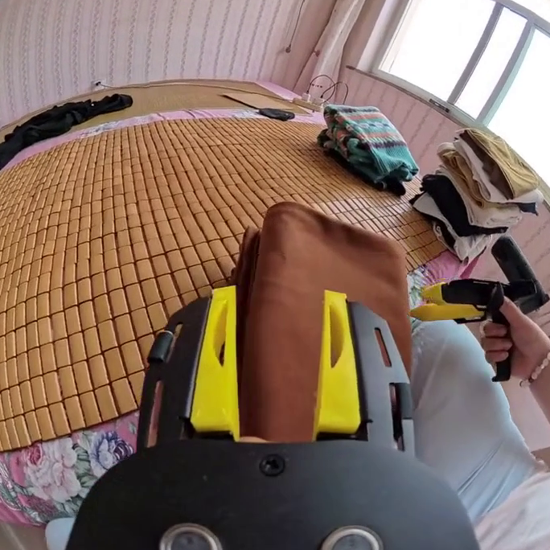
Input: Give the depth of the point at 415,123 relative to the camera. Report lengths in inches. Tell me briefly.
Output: The distance between the lens and the point at 415,123 is 47.6in.
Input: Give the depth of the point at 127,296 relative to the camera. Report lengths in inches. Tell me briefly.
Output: The distance between the lens and the point at 127,296 is 10.8in.
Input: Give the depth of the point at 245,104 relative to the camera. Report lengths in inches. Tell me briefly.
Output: The distance between the lens and the point at 245,104 is 36.7in.
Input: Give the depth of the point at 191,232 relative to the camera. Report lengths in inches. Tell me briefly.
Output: The distance between the lens and the point at 191,232 is 14.6in.
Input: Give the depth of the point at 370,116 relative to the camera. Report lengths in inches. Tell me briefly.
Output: The distance between the lens and the point at 370,116 is 25.2in.
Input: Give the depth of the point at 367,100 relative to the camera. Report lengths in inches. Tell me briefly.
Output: The distance between the lens and the point at 367,100 is 56.2in.
